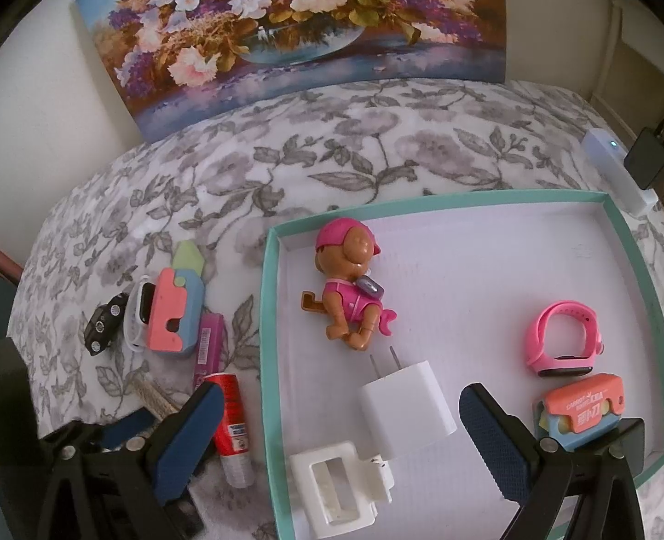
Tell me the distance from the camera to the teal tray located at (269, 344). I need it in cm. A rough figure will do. 16
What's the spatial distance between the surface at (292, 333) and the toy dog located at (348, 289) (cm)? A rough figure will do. 5
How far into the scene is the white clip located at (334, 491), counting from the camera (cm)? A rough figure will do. 11
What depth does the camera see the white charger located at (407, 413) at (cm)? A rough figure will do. 12
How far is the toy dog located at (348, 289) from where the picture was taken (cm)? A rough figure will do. 16
